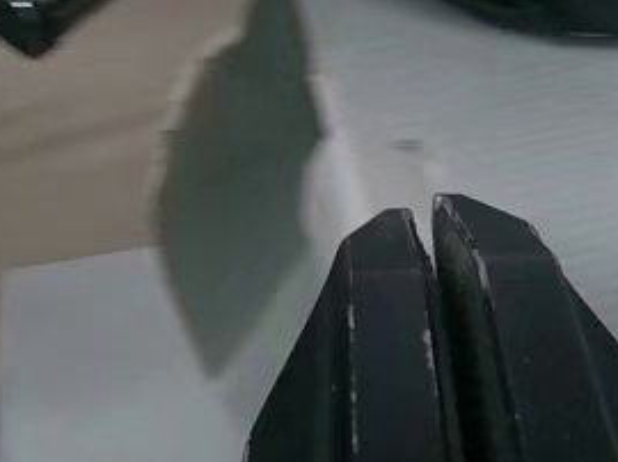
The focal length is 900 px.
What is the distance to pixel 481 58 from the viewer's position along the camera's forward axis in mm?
146

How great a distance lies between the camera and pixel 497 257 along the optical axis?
0.078 metres

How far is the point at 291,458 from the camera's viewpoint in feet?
0.216

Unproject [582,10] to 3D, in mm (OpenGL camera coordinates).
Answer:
(44, 36, -140)

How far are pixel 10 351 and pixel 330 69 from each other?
11.9 cm

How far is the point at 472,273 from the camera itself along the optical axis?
77 millimetres

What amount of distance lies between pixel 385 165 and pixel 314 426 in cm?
6.9

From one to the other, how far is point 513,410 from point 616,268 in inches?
2.48

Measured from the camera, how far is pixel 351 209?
12.5 cm

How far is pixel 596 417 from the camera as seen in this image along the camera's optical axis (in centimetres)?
6.5

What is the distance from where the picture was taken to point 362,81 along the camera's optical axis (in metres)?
0.145

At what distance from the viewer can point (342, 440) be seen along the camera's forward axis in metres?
0.065

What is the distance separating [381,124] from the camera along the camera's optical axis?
0.457 ft

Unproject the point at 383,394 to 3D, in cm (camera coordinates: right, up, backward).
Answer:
(0.5, -1.2, -6.7)

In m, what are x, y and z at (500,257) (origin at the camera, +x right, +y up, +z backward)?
(0.017, -0.002, -0.078)
